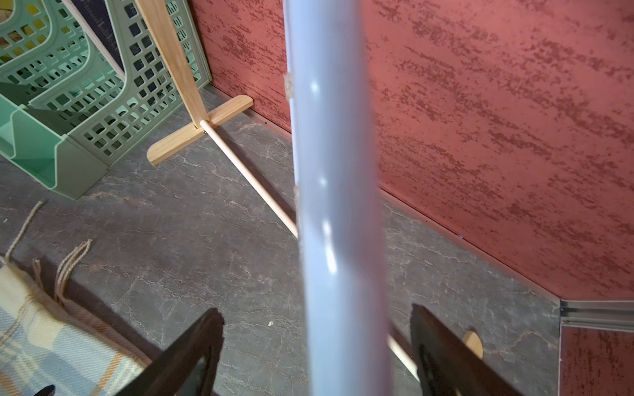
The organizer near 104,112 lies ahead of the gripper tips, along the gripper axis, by 29 cm.
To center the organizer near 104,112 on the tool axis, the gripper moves 32 cm left and 4 cm up.
